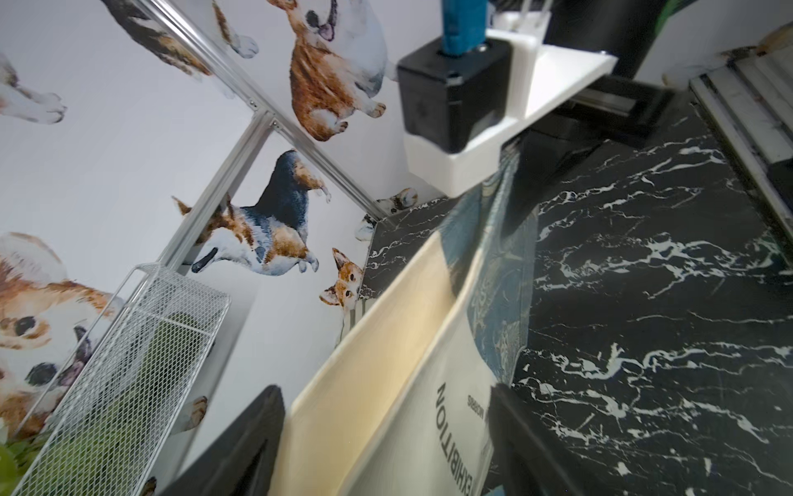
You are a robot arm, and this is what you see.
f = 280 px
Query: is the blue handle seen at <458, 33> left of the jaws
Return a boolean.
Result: False
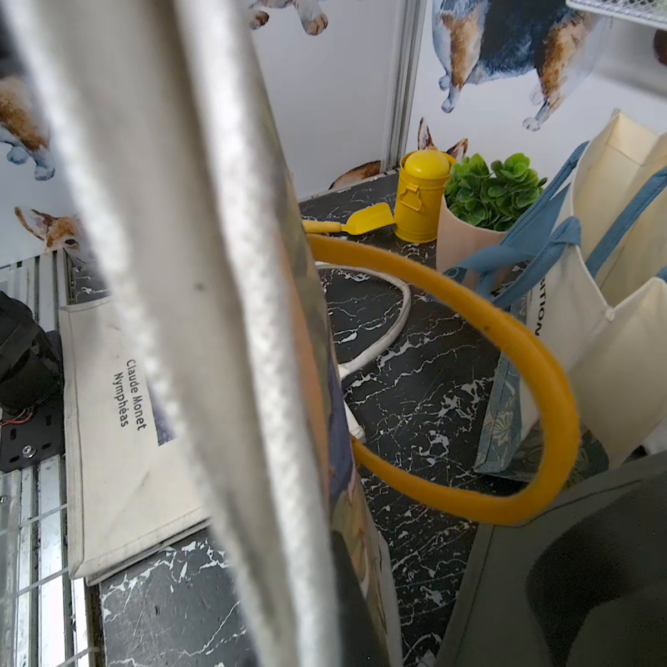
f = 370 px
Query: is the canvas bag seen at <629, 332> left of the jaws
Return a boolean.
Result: False
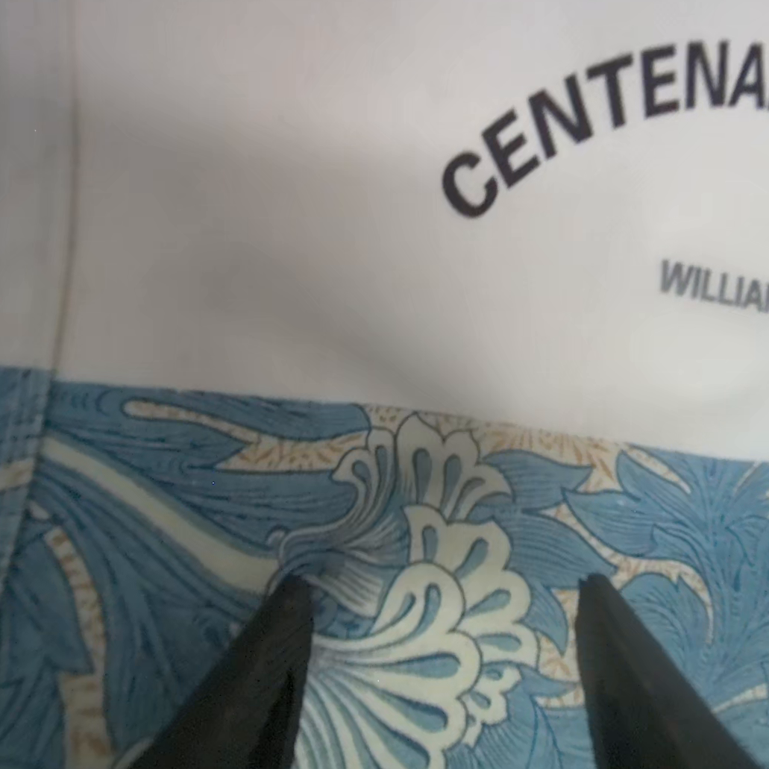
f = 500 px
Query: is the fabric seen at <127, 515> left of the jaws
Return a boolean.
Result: True
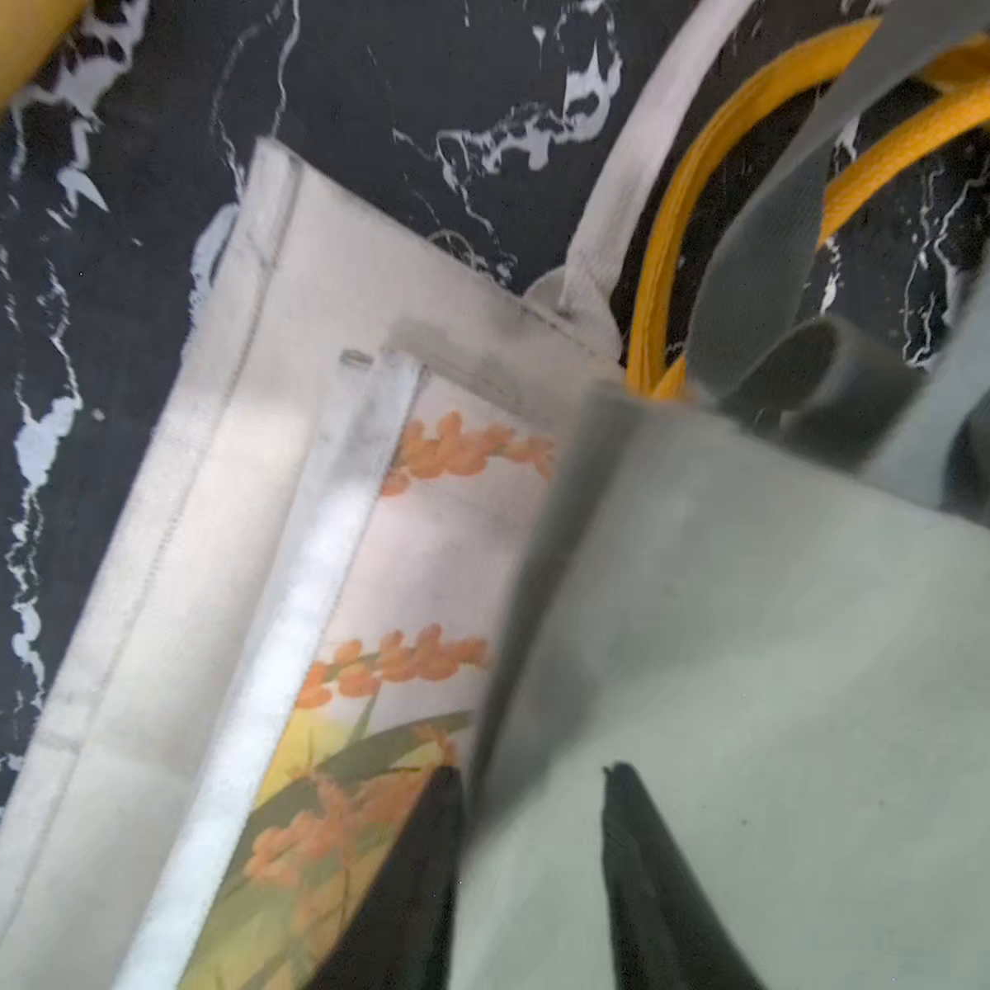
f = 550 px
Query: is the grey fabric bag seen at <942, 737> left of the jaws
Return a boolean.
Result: False
